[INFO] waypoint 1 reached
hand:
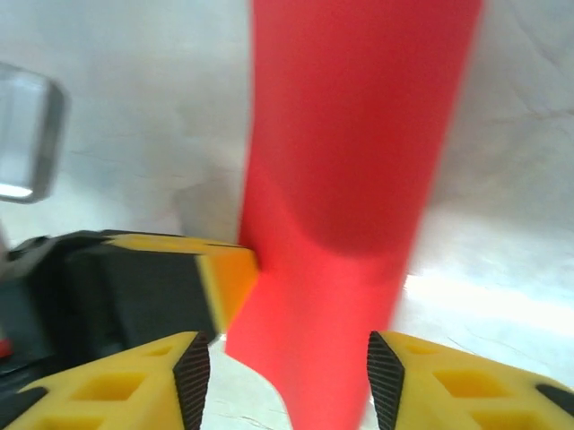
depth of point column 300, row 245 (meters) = 0.160
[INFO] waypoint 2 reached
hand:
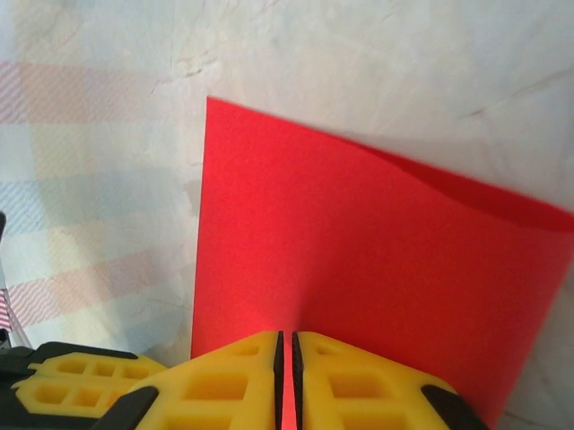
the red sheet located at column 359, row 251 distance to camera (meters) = 0.076
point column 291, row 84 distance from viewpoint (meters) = 0.081
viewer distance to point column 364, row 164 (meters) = 0.071
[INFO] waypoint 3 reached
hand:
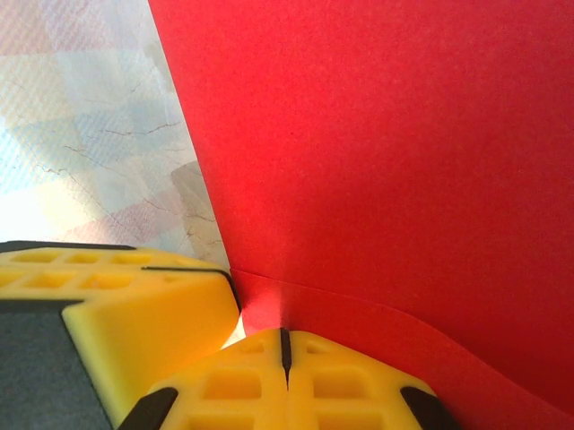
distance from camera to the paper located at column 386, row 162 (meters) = 0.054
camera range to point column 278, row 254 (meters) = 0.081
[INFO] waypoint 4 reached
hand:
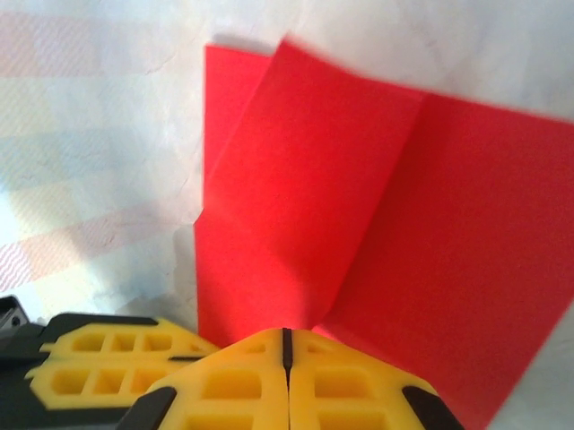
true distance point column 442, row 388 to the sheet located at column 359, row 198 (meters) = 0.048
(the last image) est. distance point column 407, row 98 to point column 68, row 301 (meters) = 0.286
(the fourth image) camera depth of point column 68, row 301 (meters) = 0.265
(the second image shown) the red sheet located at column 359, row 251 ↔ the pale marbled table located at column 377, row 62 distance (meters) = 0.038
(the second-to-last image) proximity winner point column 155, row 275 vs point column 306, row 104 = point column 306, row 104
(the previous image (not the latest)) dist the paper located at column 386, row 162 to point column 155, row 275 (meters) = 0.062
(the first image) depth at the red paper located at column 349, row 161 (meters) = 0.137
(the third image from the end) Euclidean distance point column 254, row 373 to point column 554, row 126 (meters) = 0.064
